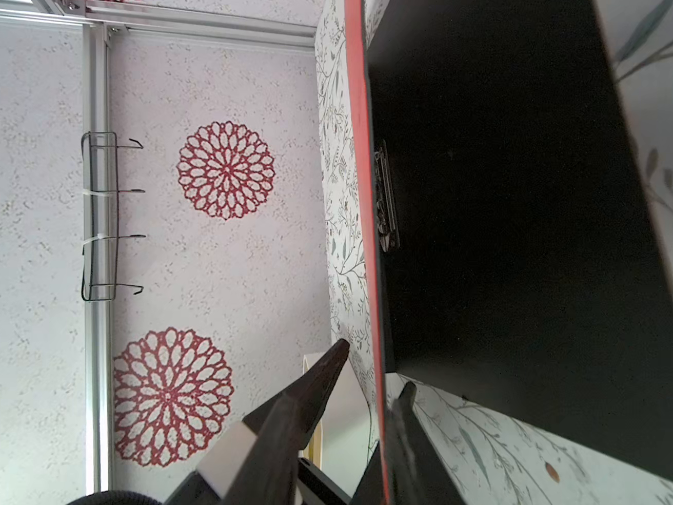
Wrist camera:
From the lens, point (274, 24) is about 61.0 centimeters away.
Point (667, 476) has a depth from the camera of 12.1 centimeters.
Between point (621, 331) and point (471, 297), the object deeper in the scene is point (471, 297).
